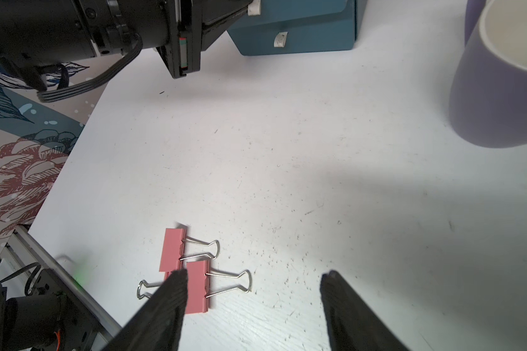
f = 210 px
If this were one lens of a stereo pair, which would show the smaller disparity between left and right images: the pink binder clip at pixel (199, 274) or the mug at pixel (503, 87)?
the pink binder clip
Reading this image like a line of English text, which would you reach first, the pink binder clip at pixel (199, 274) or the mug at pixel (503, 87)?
the pink binder clip
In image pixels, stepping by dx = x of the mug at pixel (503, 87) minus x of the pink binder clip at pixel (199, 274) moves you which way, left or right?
right
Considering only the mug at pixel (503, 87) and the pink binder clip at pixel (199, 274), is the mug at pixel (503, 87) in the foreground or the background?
the foreground
